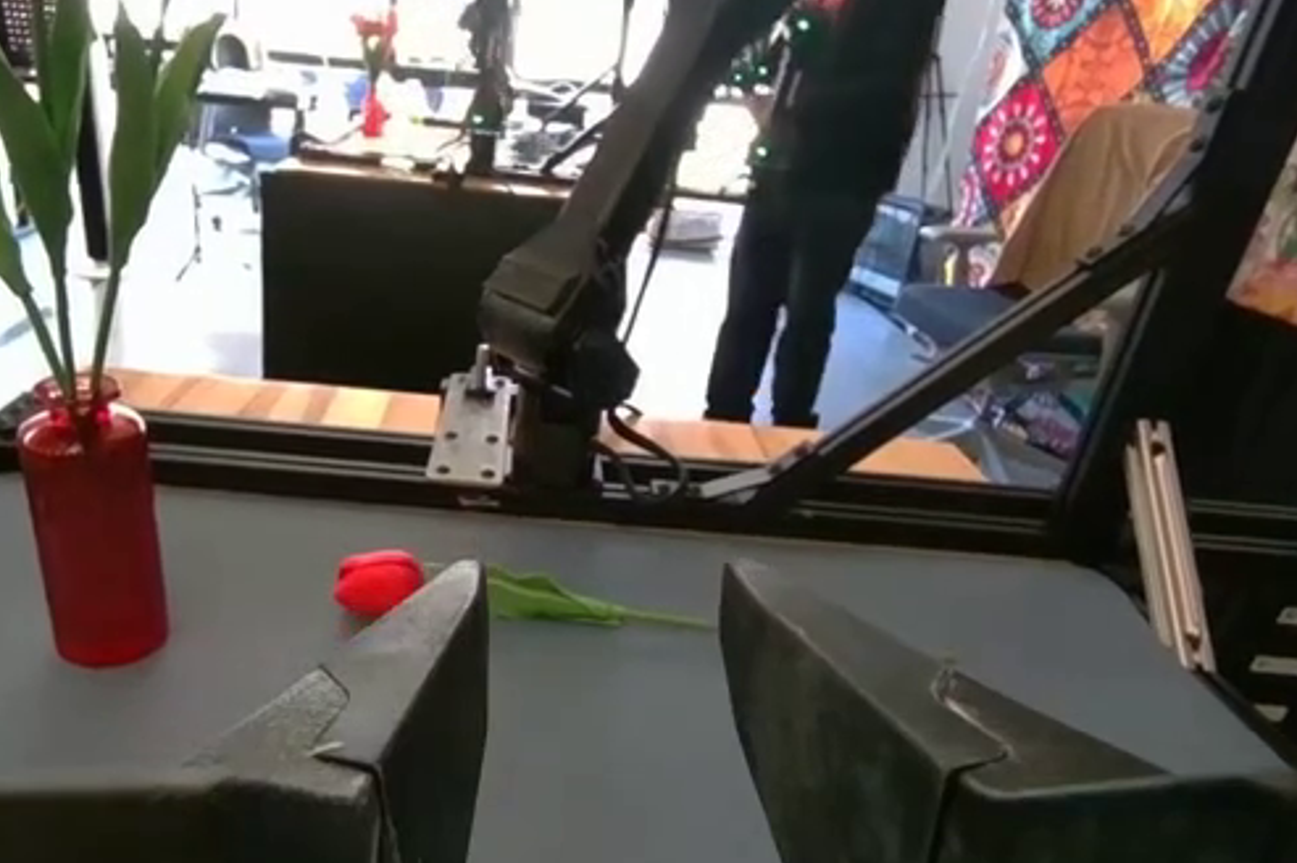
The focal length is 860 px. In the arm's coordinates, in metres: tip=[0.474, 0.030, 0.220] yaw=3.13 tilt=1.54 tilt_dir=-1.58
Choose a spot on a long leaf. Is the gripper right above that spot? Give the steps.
Long leaf: pixel (135, 80)
Going straight down, the gripper lands: below the picture
Gap right in the picture ~ -0.161 m
Gap up in the picture ~ 0.243 m
Picture right, in the arm's axes = (cos(yaw), sin(yaw)) = (cos(3.13), sin(3.13)) = (-1.000, 0.012)
Picture up, in the arm's axes = (-sin(yaw), cos(yaw)) = (-0.012, -1.000)
Move = gap right * picture right + gap up * picture up = -0.161 * (-1.000, 0.012) + 0.243 * (-0.012, -1.000) = (0.158, -0.245) m
Target = tip + move = (0.474, 0.030) + (0.158, -0.245) = (0.632, -0.215) m
Distance to move = sqrt(0.158**2 + (-0.245)**2) = 0.292 m
Lined up (within 0.02 m)? 0.292 >= 0.02, so no
